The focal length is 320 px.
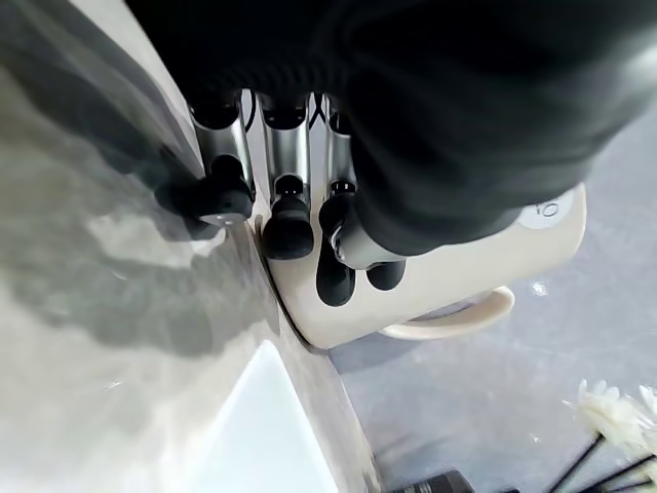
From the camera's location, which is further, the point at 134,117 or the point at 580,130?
the point at 134,117

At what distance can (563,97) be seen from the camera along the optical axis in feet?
0.140

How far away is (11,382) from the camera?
0.037m

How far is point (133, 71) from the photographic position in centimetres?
9.8

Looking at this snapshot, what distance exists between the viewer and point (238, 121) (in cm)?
10.8

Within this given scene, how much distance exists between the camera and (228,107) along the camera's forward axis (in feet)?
0.339

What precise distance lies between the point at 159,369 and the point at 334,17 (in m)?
0.070

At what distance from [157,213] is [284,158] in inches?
2.68

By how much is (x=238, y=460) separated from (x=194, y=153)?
4.33 inches

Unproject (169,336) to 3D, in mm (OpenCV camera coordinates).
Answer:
(-36, 16, 70)

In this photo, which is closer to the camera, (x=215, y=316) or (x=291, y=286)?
(x=215, y=316)

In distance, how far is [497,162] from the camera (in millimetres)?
52

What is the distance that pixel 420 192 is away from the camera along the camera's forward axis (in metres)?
0.062

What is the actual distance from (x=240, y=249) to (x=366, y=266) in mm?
60

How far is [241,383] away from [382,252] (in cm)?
5.8

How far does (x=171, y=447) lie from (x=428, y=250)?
72 millimetres

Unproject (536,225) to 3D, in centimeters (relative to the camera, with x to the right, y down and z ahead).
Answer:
(11.6, -2.2, 18.6)

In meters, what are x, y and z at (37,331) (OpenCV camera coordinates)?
(-0.039, 0.009, 0.041)

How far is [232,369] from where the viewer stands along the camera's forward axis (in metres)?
0.094

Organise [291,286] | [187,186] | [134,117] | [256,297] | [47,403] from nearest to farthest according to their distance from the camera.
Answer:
1. [47,403]
2. [134,117]
3. [187,186]
4. [256,297]
5. [291,286]

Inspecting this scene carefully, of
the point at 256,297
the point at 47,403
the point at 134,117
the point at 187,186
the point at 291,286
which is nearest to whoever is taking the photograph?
the point at 47,403

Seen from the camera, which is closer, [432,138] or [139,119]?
[432,138]

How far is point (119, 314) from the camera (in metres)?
0.058
